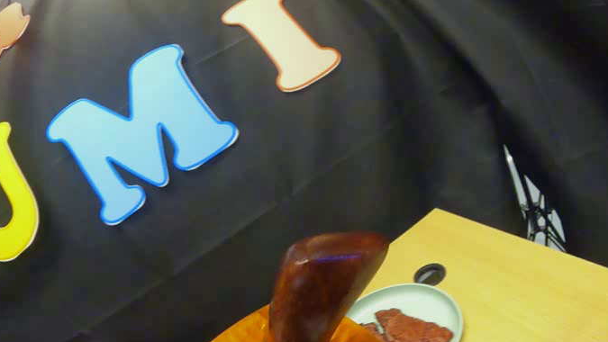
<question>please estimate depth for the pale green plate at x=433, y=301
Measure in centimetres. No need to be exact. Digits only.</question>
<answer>34</answer>
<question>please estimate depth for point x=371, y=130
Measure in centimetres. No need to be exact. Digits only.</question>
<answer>62</answer>
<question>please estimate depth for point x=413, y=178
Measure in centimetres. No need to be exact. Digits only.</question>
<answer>65</answer>
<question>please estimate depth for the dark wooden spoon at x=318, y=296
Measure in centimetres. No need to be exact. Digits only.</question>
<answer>7</answer>
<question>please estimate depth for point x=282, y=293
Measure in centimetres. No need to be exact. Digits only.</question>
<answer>7</answer>
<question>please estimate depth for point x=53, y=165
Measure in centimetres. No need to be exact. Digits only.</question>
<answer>45</answer>
